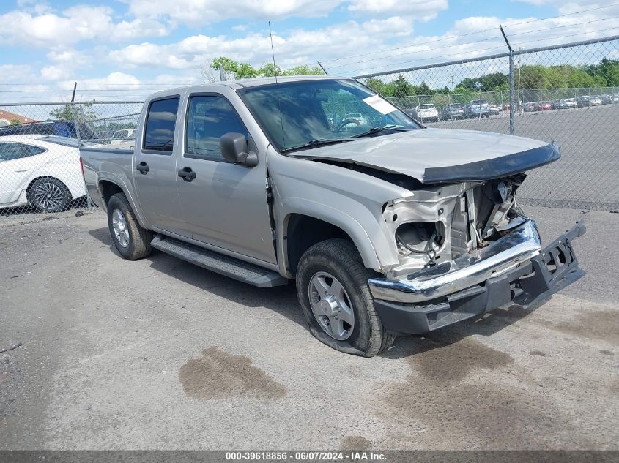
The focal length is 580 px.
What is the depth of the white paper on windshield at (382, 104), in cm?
559.8
